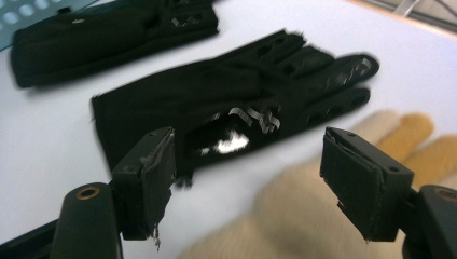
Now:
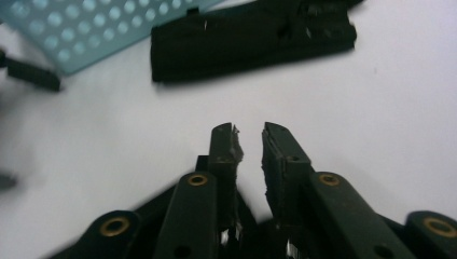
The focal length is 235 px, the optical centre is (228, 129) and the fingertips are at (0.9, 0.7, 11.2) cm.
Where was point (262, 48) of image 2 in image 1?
[131, 39]
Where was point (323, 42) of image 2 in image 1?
[190, 29]
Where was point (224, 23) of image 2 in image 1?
[92, 19]
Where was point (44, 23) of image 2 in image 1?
out of view
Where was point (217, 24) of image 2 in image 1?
[84, 21]
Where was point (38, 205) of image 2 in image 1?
out of view
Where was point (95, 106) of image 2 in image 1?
out of view
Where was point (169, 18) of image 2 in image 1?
[38, 20]
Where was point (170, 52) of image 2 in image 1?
[34, 54]
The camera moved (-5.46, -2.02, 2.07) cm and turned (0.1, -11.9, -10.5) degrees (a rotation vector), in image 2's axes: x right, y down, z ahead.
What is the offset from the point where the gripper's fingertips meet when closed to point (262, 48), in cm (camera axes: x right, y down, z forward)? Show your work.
In image 1: (131, 39)
Lens distortion: small
With the camera's turn undone = (131, 39) rotated by (-0.1, 11.9, 10.5) degrees = (201, 33)
Disparity in x = 201 - 262 = -61 px
Pixels from centre = 201 - 228 = -27 px
Depth = (focal length * move right - pixels from centre * move ahead) / disparity = (235 * (-5.46) - (-27) * 2.07) / (-61) = (-1283.1 - (-55.89)) / (-61) = -1227.21 / (-61) = 20.1 cm
Right of the camera = (x - centre x) * depth / focal length = (262 - 228) * 20.1 / 235 = 2.9 cm
Down from the camera = (y - centre y) * depth / focal length = (48 - 129) * 20.1 / 235 = -6.9 cm
Offset = (right, down, depth) - fingertips = (2.9, -6.9, 20.1) - (0.9, 0.7, 11.2) = (2.0, -7.6, 8.9) cm
Would the fingertips close on that exact spot? no
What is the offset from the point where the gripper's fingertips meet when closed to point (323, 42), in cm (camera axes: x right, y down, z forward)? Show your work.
In image 1: (190, 29)
Lens distortion: small
With the camera's turn undone = (190, 29) rotated by (-0.1, 11.9, 10.5) degrees = (258, 29)
Disparity in x = 258 - 323 = -65 px
Pixels from centre = 258 - 228 = 30 px
Depth = (focal length * move right - pixels from centre * move ahead) / disparity = (235 * (-5.46) - 30 * 2.07) / (-65) = (-1283.1 - 62.1) / (-65) = -1345.2 / (-65) = 20.7 cm
Right of the camera ~ 8.5 cm
Down from the camera ~ -7.6 cm
Offset = (right, down, depth) - fingertips = (8.5, -7.6, 20.7) - (0.9, 0.7, 11.2) = (7.6, -8.3, 9.5) cm
Would the fingertips close on that exact spot? no
